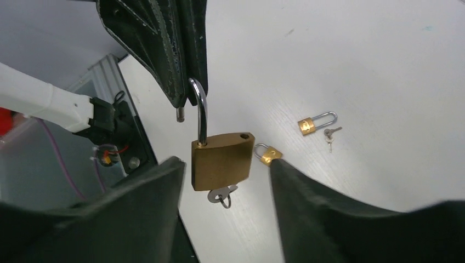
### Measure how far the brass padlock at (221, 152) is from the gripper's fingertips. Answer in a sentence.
The brass padlock at (221, 152) lies roughly 0.018 metres from the fingertips.

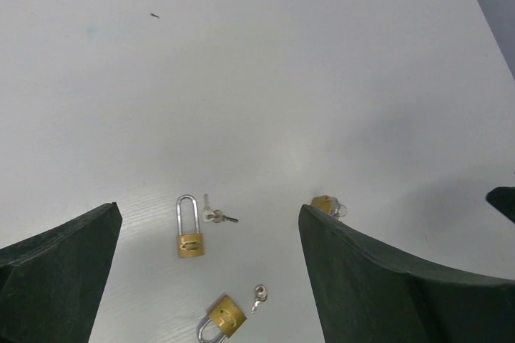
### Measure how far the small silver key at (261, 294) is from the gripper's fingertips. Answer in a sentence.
The small silver key at (261, 294) lies roughly 0.267 metres from the fingertips.

